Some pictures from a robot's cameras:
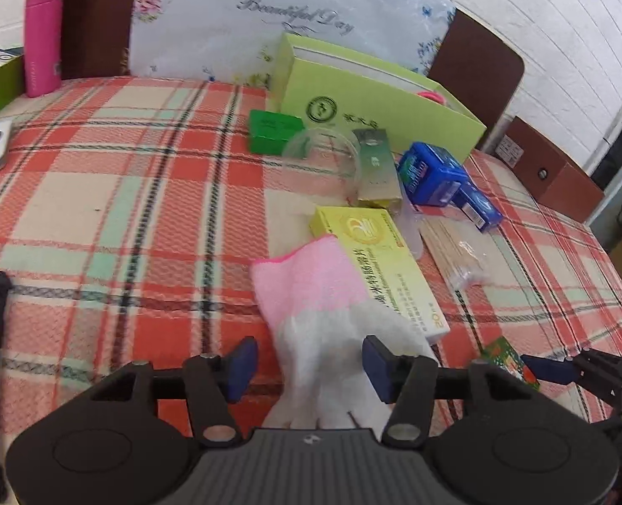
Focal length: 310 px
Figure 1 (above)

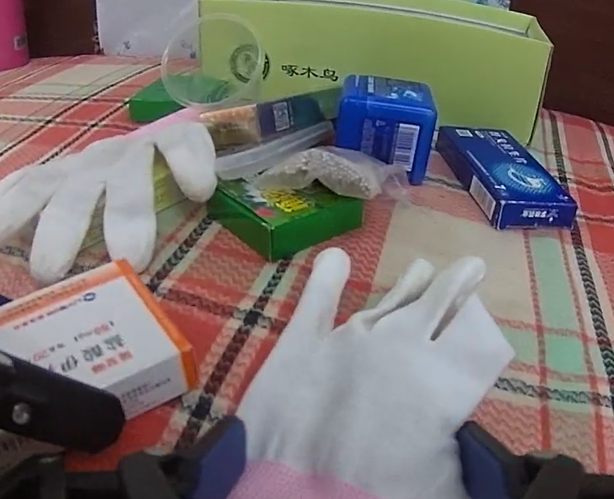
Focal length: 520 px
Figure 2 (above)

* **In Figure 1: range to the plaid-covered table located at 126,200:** 206 mm
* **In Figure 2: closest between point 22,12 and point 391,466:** Point 391,466
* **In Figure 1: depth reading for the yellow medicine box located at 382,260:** 217 mm
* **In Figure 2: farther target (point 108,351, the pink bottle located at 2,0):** The pink bottle located at 2,0
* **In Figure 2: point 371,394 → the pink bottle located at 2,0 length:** 682 mm
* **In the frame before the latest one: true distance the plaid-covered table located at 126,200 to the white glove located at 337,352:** 186 mm
